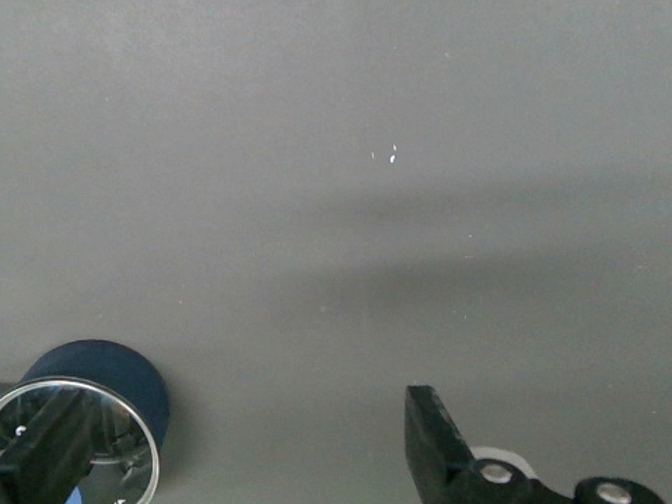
Question: Please estimate the fingertips' distance from the dark blue pot. (in cm)
Answer: Looks like 41.8 cm.

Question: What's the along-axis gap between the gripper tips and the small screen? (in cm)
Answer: No small screen in view, so I can't say.

